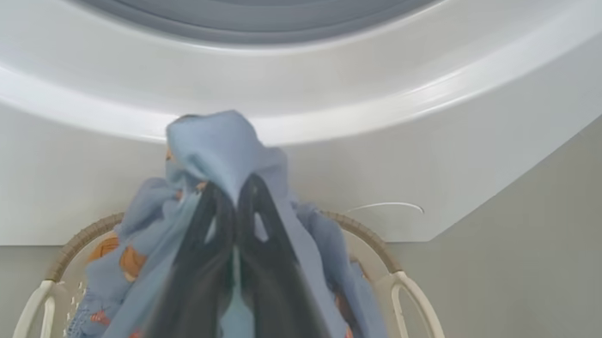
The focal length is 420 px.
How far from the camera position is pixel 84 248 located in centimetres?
30.8

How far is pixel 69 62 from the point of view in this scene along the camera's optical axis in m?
0.219

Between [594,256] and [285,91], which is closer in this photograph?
[285,91]

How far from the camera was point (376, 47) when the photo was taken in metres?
0.259

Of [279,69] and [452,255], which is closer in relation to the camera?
[279,69]

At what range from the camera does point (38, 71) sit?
8.61 inches

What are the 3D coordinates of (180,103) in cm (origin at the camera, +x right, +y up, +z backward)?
(-7.8, 4.2, -26.8)

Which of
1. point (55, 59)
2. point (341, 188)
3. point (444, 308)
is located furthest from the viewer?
point (444, 308)

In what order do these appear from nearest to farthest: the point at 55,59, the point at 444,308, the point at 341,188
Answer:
the point at 55,59 → the point at 341,188 → the point at 444,308

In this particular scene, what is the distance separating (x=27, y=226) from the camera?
1.174 ft

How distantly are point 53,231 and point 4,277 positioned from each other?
78 mm

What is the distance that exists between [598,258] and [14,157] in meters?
0.687

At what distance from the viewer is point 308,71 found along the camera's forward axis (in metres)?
0.267

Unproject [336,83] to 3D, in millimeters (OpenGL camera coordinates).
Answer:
(23, 56, -281)

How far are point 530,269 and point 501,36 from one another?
0.407 metres

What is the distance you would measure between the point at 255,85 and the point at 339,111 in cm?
6.5

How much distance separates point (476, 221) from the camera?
591 millimetres

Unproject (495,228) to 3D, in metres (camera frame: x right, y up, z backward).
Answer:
(0.246, -0.074, -0.595)

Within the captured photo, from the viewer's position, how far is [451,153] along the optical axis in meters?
0.365

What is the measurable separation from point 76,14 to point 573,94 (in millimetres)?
329

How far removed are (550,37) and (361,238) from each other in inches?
8.43

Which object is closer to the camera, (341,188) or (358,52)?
(358,52)

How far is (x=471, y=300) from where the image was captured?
53.5 centimetres
